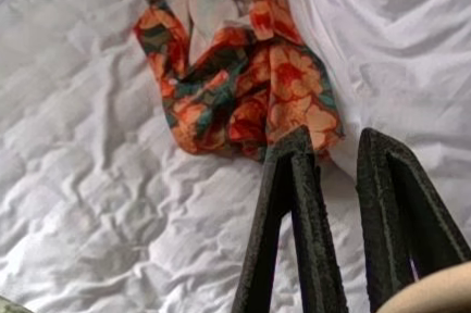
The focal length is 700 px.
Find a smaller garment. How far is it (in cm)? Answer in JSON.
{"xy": [243, 92], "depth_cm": 97.6}
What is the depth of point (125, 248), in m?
0.90
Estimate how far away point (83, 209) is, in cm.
91.0
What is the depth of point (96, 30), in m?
1.10
